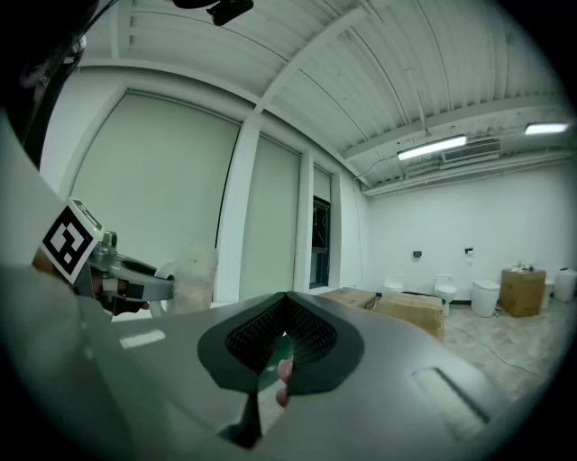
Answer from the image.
Q: I'd like the distance from the camera to the surface at (275, 148). Use centimeters. Return JSON.
A: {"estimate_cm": 171}
Q: I'd like the distance from the camera to the surface at (334, 198). Use centimeters. Return JSON.
A: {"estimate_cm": 230}
Q: I'd like the distance from the camera to the surface at (330, 176). Use centimeters. Return JSON.
A: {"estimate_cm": 243}
Q: I'd like the distance from the camera to the surface at (243, 105). Use centimeters. Return JSON.
A: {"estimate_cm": 125}
Q: I'd like the distance from the camera to the surface at (254, 236). Use centimeters. Return JSON.
A: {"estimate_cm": 143}
Q: I'd like the distance from the camera to the surface at (268, 226). Use centimeters. Return JSON.
A: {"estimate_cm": 154}
